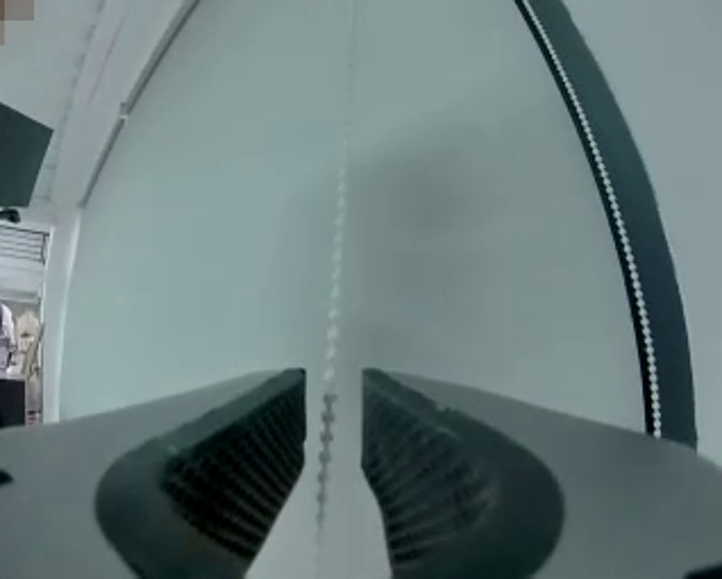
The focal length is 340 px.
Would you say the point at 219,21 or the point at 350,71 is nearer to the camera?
the point at 350,71

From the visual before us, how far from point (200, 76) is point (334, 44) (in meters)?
0.59

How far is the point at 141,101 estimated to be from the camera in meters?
1.24

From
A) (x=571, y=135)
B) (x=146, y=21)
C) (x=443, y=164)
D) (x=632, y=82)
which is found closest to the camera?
(x=632, y=82)

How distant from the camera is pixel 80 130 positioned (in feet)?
5.54

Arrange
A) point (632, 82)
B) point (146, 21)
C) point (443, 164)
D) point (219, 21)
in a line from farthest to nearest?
point (146, 21) → point (219, 21) → point (443, 164) → point (632, 82)

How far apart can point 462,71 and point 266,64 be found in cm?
44.9

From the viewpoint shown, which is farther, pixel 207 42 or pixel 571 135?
pixel 207 42

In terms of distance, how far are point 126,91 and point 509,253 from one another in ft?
6.20

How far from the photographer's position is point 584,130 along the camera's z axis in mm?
252

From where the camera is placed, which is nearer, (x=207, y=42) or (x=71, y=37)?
(x=207, y=42)

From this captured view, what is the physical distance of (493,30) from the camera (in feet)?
0.99

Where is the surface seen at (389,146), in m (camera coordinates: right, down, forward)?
(0.037, -0.175, 0.399)

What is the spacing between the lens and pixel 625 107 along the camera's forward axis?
21.9 cm

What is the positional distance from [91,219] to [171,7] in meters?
1.58

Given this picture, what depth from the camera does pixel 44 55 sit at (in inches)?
46.97

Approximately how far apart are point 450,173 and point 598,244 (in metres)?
0.16

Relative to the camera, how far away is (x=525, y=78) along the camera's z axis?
290 millimetres

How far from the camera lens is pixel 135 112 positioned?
131.8 cm

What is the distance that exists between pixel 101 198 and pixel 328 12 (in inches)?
77.16

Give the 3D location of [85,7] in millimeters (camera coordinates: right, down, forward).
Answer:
(-1364, -1304, 1003)

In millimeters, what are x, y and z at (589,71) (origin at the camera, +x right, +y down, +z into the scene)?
(209, -180, 235)

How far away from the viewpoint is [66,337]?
219.1 cm
